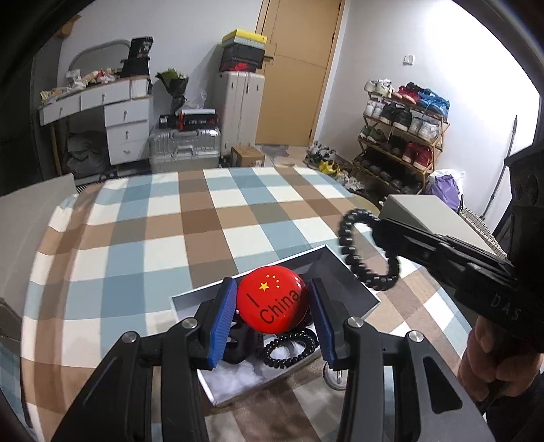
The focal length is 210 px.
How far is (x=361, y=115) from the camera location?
5.481ft

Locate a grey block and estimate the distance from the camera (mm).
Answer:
[435, 218], 423 mm

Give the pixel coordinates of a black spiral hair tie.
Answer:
(289, 350)

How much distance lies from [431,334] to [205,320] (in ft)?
1.076

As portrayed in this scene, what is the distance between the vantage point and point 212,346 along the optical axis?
0.067m

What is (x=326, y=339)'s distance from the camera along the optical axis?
74 millimetres

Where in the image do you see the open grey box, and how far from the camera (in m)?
[371, 299], 0.195 m

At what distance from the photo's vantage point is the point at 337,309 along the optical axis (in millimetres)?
87

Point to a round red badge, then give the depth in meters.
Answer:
(272, 299), 0.114 meters

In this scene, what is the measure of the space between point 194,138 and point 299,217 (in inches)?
41.95

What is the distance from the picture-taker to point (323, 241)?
35.0cm

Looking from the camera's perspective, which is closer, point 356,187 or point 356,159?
point 356,187

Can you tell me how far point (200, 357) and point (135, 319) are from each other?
0.610 feet

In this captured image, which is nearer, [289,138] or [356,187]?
[356,187]

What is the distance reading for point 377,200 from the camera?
4.577 feet

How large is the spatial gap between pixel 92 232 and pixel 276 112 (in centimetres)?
211.1

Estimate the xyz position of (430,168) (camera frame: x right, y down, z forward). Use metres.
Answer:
(1.066, -0.431, 1.072)

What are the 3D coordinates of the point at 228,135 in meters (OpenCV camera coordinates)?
(-0.323, -0.710, 1.400)

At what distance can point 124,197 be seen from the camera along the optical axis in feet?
1.139

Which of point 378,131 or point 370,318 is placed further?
point 378,131

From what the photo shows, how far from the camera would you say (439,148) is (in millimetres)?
1011
